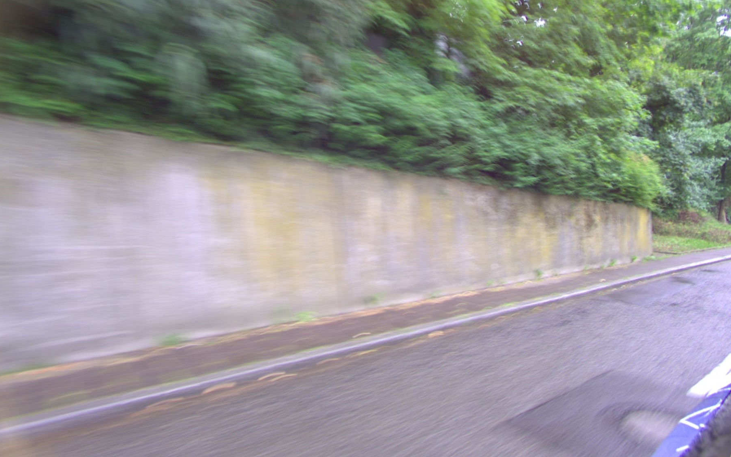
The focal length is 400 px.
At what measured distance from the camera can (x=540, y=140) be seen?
8706 millimetres

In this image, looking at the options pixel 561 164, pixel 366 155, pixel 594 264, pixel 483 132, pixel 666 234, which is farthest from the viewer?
pixel 666 234

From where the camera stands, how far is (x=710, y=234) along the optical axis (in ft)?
69.1

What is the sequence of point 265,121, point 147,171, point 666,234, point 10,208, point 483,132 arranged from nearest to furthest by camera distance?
point 10,208 → point 147,171 → point 265,121 → point 483,132 → point 666,234

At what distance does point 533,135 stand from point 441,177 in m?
3.01

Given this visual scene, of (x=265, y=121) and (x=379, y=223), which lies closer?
(x=265, y=121)

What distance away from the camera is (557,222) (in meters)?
10.0

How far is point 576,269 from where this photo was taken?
10540mm

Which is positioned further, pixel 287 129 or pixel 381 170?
pixel 381 170

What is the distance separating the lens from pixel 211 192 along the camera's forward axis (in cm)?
490

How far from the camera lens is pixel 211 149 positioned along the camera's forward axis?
491 cm

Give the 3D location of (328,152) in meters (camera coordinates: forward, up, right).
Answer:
(6.10, 1.10, -0.56)

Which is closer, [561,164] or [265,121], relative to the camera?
[265,121]

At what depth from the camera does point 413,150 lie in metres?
6.81

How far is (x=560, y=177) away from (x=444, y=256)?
3.66 metres

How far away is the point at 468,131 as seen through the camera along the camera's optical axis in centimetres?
716

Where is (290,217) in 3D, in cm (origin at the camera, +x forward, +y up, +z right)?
(558, 14, -103)

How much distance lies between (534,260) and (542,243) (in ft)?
1.69

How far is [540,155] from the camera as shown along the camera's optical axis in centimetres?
801

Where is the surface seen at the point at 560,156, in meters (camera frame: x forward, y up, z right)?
(9.02, 1.55, 4.37)

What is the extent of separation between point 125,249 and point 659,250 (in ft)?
59.9

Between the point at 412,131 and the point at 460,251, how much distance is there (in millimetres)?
2442

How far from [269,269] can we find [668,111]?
17.8 m
